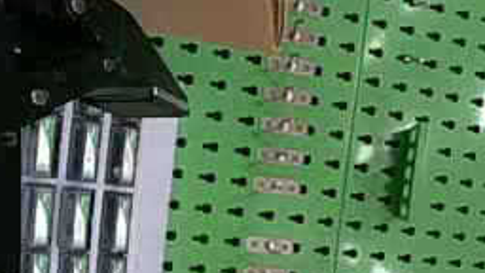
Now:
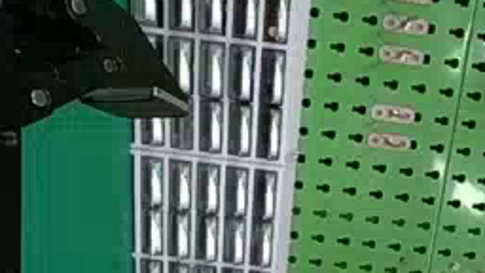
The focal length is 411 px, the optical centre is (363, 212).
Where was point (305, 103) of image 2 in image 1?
[170, 236]
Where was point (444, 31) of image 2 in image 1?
[320, 162]
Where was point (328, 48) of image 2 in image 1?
[197, 178]
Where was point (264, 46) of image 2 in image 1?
[106, 188]
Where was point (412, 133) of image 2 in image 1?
[291, 265]
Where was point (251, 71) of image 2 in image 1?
[88, 216]
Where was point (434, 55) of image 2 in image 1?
[311, 186]
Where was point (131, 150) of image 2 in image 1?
out of view
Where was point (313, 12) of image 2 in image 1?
[180, 142]
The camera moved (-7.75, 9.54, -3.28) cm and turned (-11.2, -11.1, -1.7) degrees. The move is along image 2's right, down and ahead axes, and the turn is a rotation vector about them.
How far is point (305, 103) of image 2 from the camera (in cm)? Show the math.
In image 1: (170, 236)
Lens distortion: small
With the camera's turn undone = (170, 236) rotated by (11.2, 11.1, 1.7) degrees = (260, 152)
Disparity in y = 152 - 103 = 49 px
Pixels from centre = 152 - 212 = -60 px
Depth = (focal length × move down - pixels from centre × move ahead) / disparity = (411 × 9.54 - (-60) × (-3.28)) / 49 = (3920.94 - 196.8) / 49 = 3724.14 / 49 = 76.0 cm
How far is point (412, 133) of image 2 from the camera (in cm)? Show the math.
In image 1: (291, 265)
Lens distortion: small
With the camera's turn undone = (291, 265) rotated by (11.2, 11.1, 1.7) degrees = (371, 183)
Disparity in y = 183 - 133 = 50 px
Pixels from centre = 183 - 212 = -29 px
Depth = (focal length × move down - pixels from centre × move ahead) / disparity = (411 × 9.54 - (-29) × (-3.28)) / 50 = (3920.94 - 95.12) / 50 = 3825.82 / 50 = 76.5 cm
